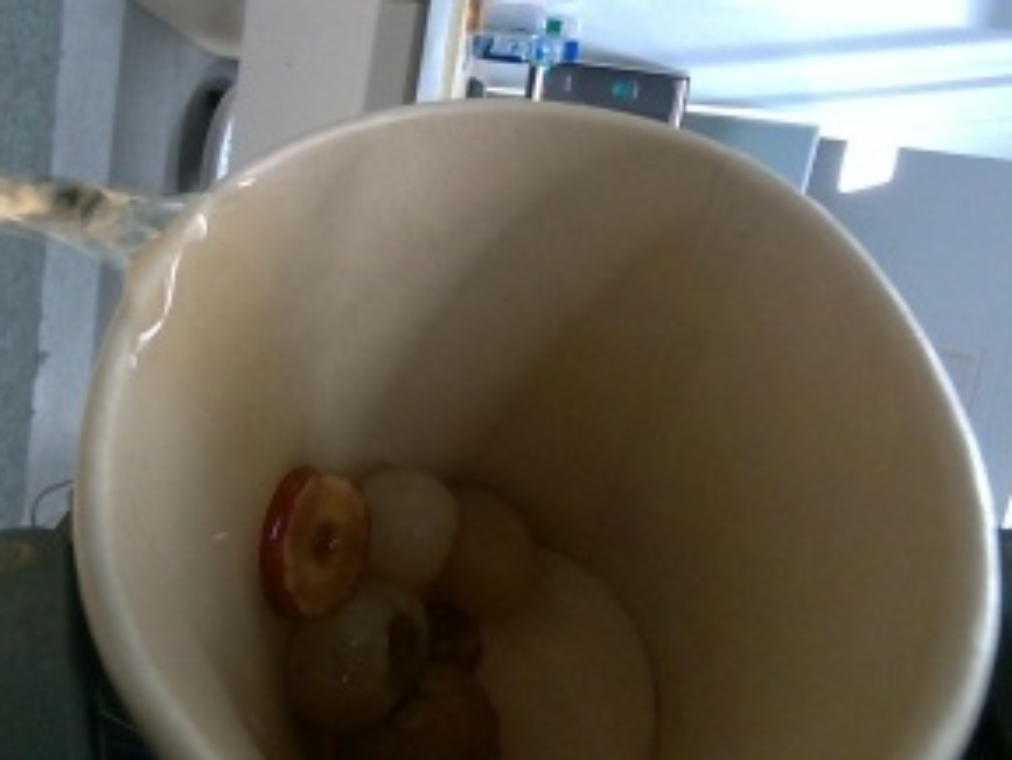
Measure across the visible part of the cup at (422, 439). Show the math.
Real span ≈ 7.9 cm
Edge pixels: (85, 439), (975, 439)
Span in pixels = 975 − 85 = 890 px
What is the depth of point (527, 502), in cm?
15.2
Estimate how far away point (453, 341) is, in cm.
12.5
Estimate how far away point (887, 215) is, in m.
2.279
